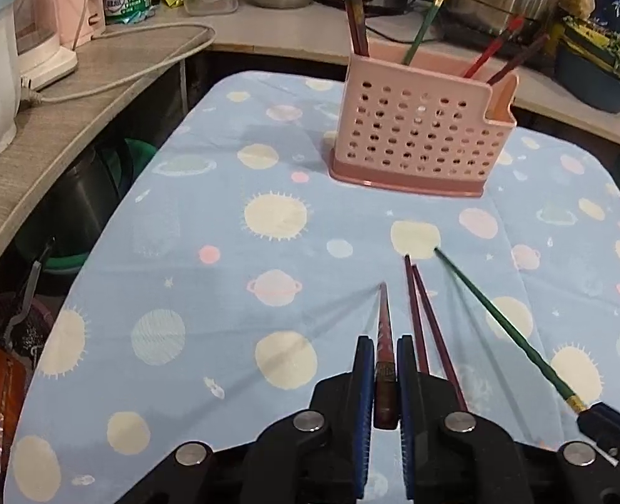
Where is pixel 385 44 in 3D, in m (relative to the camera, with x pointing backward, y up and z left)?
(-0.350, 0.215, -0.070)

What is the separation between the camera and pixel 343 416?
84 millimetres

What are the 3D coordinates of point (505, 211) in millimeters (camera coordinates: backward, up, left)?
(-411, 48, -229)

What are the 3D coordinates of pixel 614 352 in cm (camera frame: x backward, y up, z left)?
(-29.1, -10.8, -30.4)

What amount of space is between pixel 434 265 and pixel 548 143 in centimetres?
39.2

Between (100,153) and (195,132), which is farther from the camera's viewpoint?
(100,153)

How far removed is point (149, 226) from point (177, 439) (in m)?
0.201

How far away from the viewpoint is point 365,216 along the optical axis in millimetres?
383

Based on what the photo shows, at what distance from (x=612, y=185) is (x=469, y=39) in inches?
17.60

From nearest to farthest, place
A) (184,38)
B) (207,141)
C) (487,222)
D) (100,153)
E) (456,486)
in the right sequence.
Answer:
(456,486)
(487,222)
(207,141)
(184,38)
(100,153)

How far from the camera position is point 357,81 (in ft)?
1.090

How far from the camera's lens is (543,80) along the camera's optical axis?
682 mm

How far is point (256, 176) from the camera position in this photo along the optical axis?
16.06 inches

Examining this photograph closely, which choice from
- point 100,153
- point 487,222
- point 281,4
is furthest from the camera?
point 281,4

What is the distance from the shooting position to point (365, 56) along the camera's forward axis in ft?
1.028

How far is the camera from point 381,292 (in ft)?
1.044

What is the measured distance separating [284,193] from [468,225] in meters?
0.199

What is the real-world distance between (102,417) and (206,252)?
0.170 metres

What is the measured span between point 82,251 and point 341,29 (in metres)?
0.650

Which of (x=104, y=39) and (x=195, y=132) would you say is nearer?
(x=195, y=132)

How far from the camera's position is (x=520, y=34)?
67.5 cm

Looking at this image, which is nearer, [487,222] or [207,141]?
[487,222]

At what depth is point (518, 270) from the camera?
1.158ft
